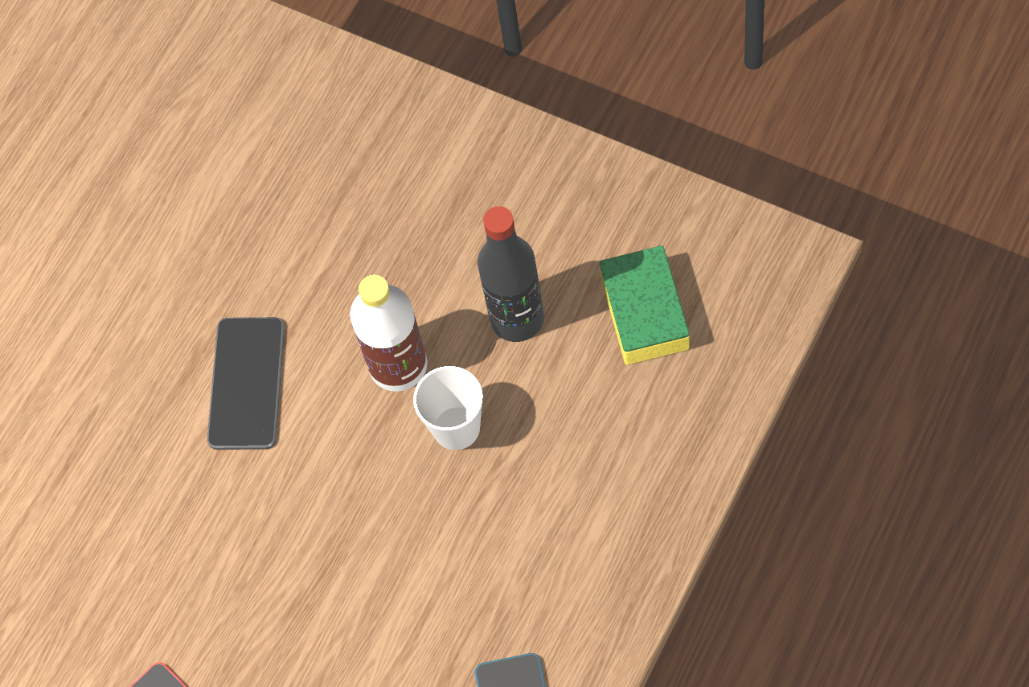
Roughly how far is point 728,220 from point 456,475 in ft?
1.378

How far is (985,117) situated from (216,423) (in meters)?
1.504

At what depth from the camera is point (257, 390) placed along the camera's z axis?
7.845 feet

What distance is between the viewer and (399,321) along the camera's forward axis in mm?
2261

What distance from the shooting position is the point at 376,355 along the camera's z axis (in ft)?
7.559

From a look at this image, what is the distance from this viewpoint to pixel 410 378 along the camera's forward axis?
2.366 m

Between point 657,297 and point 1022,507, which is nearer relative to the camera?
point 657,297

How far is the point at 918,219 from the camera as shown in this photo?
3.308 m

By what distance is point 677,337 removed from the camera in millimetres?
2341

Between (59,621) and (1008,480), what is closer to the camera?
(59,621)

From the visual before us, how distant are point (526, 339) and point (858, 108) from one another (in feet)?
3.876

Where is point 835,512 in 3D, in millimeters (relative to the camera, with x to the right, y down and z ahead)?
(457, 241, 3127)

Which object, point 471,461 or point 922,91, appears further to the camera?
point 922,91

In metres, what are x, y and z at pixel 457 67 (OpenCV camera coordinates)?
(-0.090, -0.438, 3.486)

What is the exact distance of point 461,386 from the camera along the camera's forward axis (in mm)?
2327

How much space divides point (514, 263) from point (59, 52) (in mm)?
694

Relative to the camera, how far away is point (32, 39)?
8.577 ft
